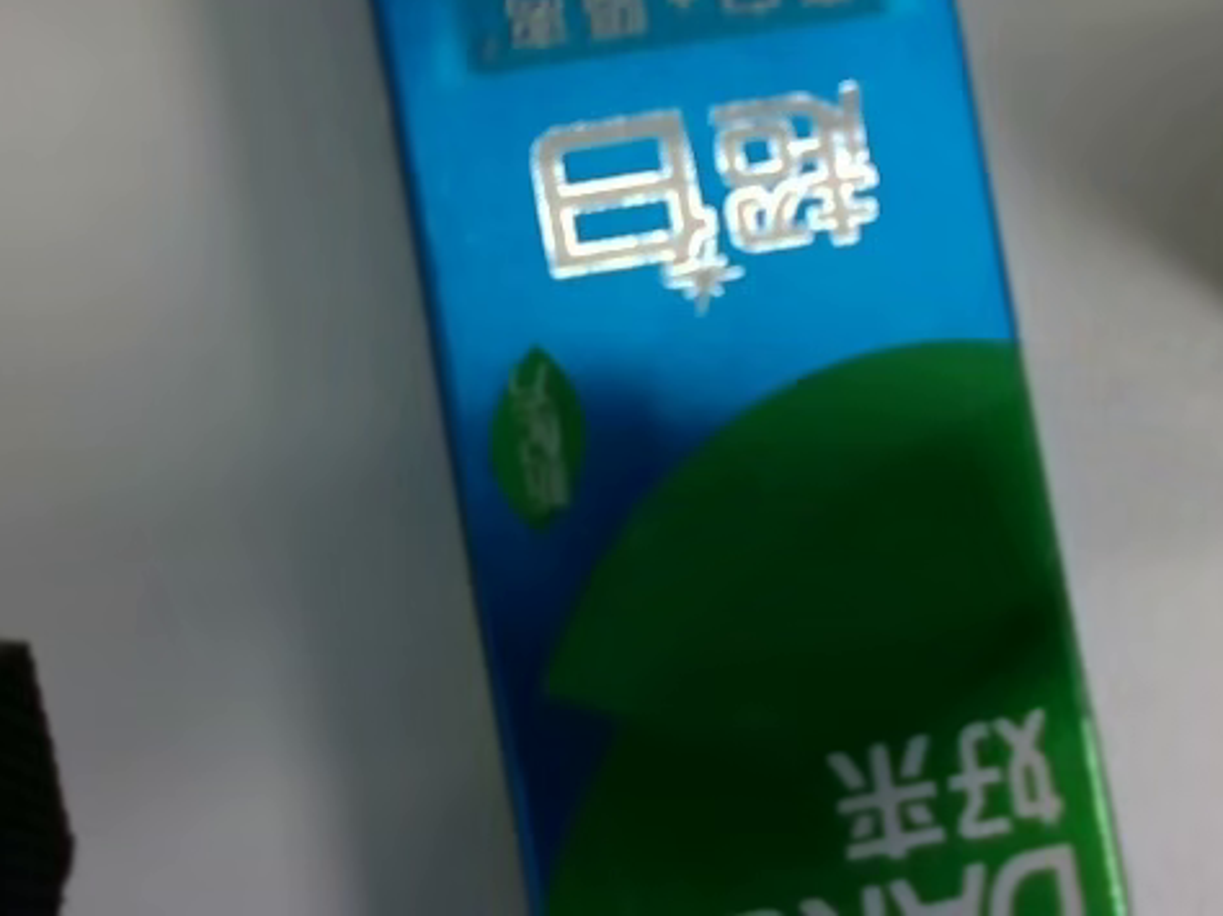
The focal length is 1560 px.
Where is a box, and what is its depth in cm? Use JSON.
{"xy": [710, 349], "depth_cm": 14.4}
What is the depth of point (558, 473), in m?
0.142
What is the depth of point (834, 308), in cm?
14.5
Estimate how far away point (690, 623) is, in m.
0.142
